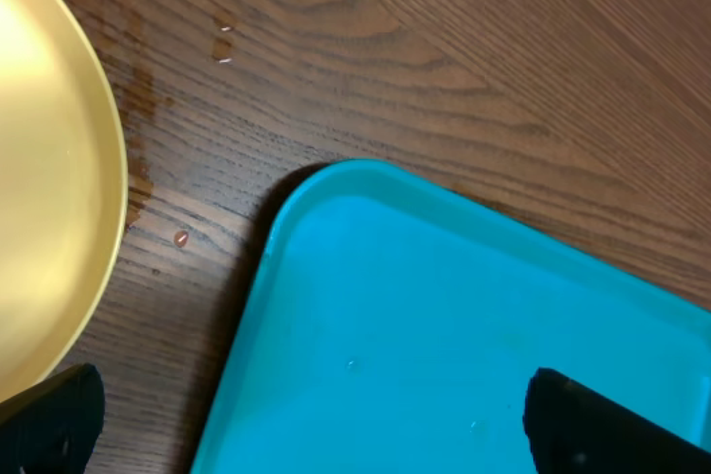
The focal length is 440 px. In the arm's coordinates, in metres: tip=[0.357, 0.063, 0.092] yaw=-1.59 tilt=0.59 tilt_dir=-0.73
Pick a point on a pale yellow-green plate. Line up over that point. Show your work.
Pale yellow-green plate: at (6, 163)
Where the gripper would land: (216, 306)
Offset right in the image ≈ -0.076 m
Offset up in the image ≈ 0.056 m
Image right, in the arm's axes = (cos(yaw), sin(yaw)) = (cos(-1.59), sin(-1.59)) = (-0.019, -1.000)
Image up, in the arm's axes = (-sin(yaw), cos(yaw)) = (1.000, -0.019)
Move = offset right · image right + offset up · image up = -0.076 · (-0.019, -1.000) + 0.056 · (1.000, -0.019) = (0.057, 0.075) m
Target = tip + move = (0.357, 0.063) + (0.057, 0.075) = (0.414, 0.138) m
Length of the move = √(0.057² + 0.075²) = 0.094 m
Lined up to begin with (within 0.02 m)? 0.094 ≥ 0.02, so no
